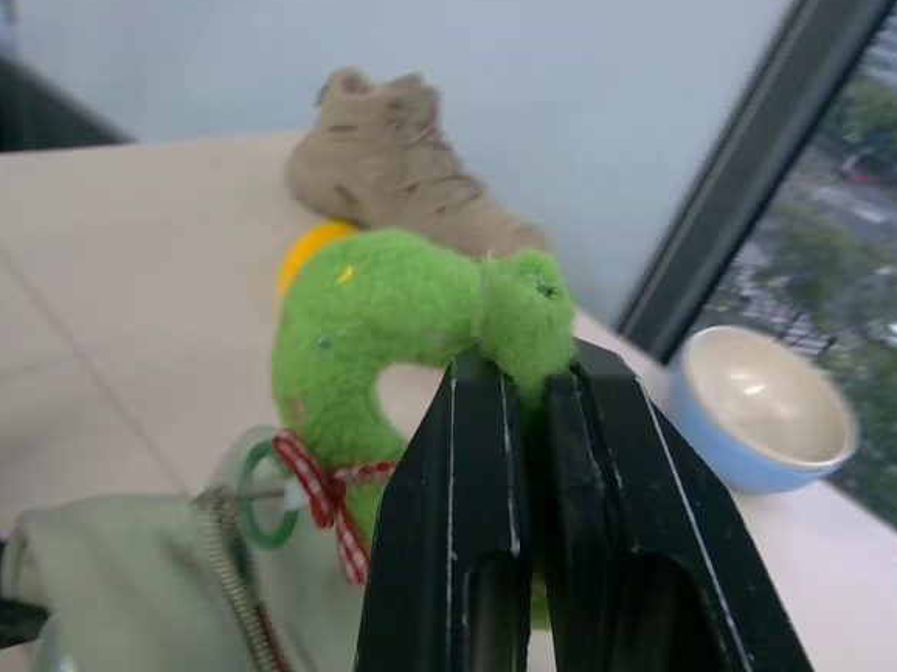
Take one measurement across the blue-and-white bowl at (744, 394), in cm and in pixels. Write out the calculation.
Actual span ≈ 12.6 cm
Opposite edges: (692, 335), (819, 477)
Apparent span = √((819 - 692)² + (477 - 335)²) = 191 px
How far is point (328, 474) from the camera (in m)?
0.117
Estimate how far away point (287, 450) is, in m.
0.115
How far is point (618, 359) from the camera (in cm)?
8.3
